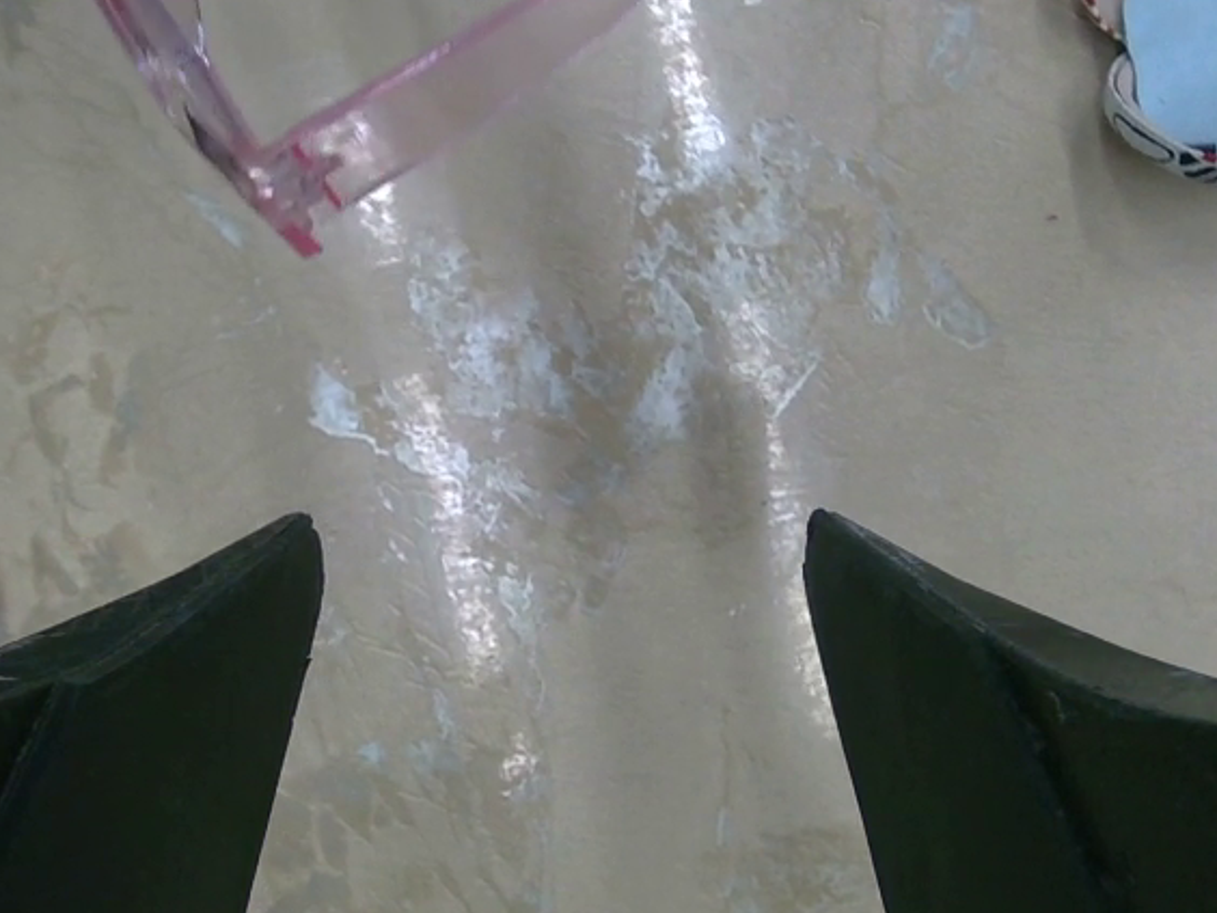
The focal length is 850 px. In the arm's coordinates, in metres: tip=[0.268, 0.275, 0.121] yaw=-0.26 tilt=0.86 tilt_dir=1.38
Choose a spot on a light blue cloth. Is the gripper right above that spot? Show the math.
Light blue cloth: pixel (1183, 16)
Going straight down, the gripper lands at: (593, 480)
Gap right in the picture: about 0.158 m
Gap up in the picture: about 0.126 m
Picture right, in the arm's axes = (cos(yaw), sin(yaw)) = (cos(-0.26), sin(-0.26)) = (0.966, -0.257)
Picture up, in the arm's axes = (-sin(yaw), cos(yaw)) = (0.257, 0.966)
Move = gap right * picture right + gap up * picture up = 0.158 * (0.966, -0.257) + 0.126 * (0.257, 0.966) = (0.185, 0.081) m
Goal = tip + move = (0.268, 0.275) + (0.185, 0.081) = (0.453, 0.356) m
Distance to move = sqrt(0.185^2 + 0.081^2) = 0.202 m
Lined up (within 0.02 m)? 0.202 >= 0.02, so no
